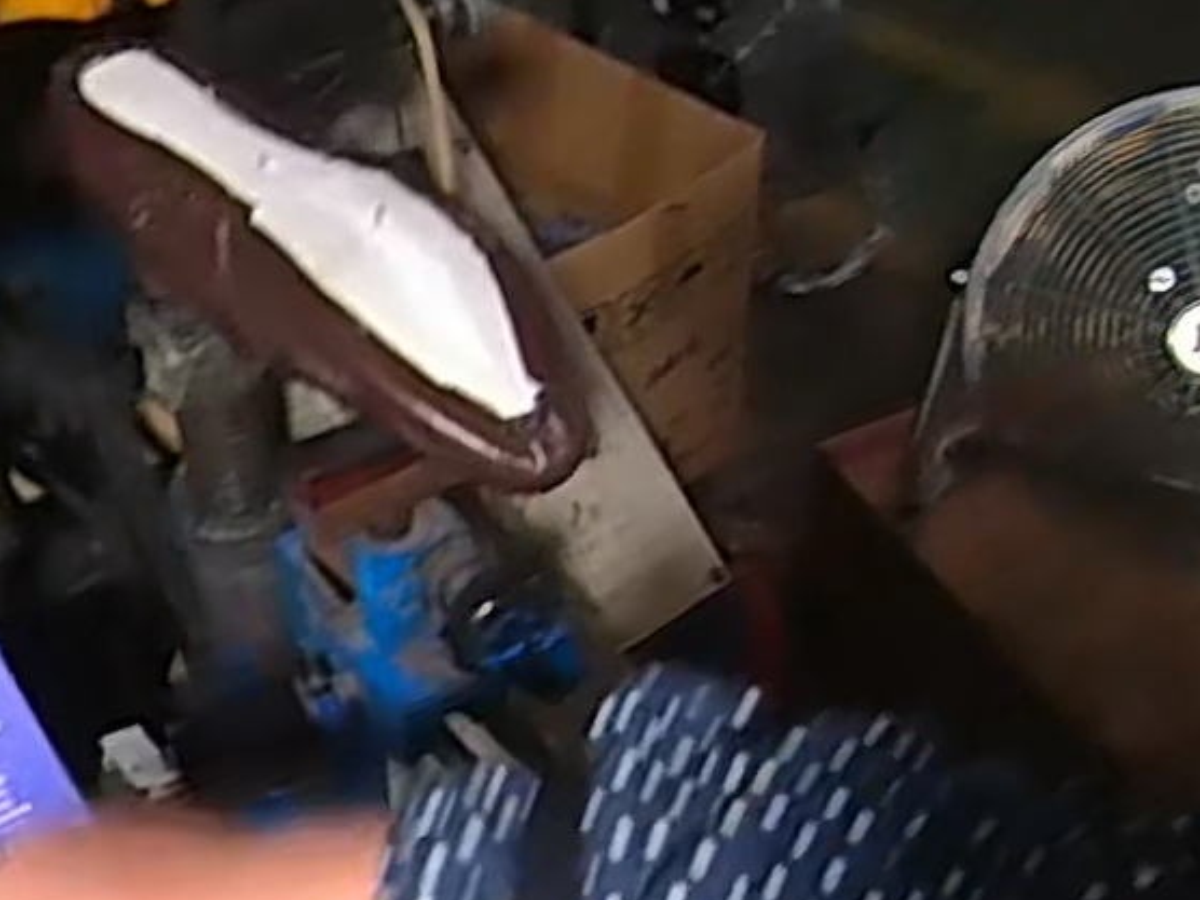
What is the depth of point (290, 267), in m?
0.572
